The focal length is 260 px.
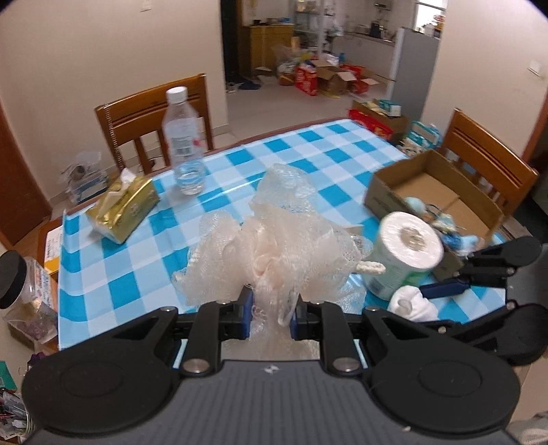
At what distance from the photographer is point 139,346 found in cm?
6.3

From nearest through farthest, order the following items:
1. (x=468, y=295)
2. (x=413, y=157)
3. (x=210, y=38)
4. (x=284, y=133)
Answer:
(x=468, y=295) < (x=413, y=157) < (x=284, y=133) < (x=210, y=38)

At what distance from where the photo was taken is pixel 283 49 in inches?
121.88

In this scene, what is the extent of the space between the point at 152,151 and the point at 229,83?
190.0cm

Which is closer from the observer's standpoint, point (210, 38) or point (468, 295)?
point (468, 295)

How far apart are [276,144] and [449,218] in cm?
45.7

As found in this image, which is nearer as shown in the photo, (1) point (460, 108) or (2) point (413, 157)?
(2) point (413, 157)

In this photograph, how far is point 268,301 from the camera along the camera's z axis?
0.429 feet

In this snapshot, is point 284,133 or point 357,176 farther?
point 284,133

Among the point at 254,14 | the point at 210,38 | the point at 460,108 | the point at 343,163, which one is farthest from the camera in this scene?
the point at 254,14

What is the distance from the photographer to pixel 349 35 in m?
3.621

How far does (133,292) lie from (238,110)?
261.4 cm

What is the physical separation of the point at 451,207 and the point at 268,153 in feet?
1.531

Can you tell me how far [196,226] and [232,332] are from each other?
1.265ft

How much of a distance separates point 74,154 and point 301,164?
192.4 cm

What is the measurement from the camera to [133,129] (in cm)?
71.4

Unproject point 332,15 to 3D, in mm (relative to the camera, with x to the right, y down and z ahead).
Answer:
(1029, -3613, 3061)

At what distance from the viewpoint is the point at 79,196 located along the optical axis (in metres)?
1.540

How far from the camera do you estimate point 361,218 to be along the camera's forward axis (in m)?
0.478

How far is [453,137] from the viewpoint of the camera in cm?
71.0

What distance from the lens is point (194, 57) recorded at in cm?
157.6

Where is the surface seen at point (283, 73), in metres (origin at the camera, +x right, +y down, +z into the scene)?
(0.179, -2.320, 3.246)

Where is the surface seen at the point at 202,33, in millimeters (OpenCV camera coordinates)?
(-521, -1500, 1455)
